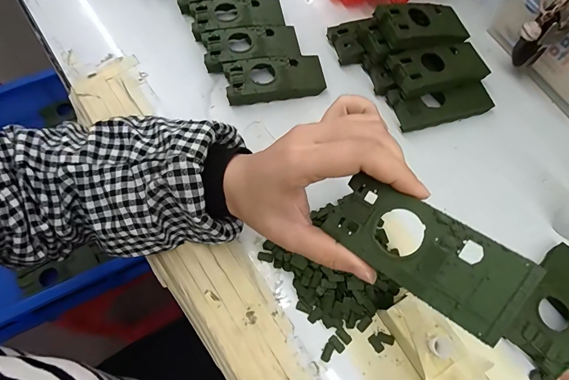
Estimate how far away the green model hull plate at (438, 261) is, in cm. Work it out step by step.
Edge pixels: (340, 200), (519, 314)
Real span ≈ 11.4 cm
Span in the image = √((519 - 340)² + (314 - 200)²) = 212 px
Focal length ≈ 340 px
Depth = focal length · real span / span in the image = 340 · 11.4 / 212 = 18.3 cm
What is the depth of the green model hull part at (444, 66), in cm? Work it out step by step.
Edge pixels: (393, 79), (479, 56)
Real span ≈ 9.3 cm
Span in the image = √((479 - 393)² + (79 - 56)²) = 89 px
Depth = focal length · real span / span in the image = 340 · 9.3 / 89 = 35.5 cm
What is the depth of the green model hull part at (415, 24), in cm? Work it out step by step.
Edge pixels: (379, 29), (459, 18)
Real span ≈ 8.3 cm
Span in the image = √((459 - 379)² + (29 - 18)²) = 81 px
Depth = focal length · real span / span in the image = 340 · 8.3 / 81 = 34.8 cm
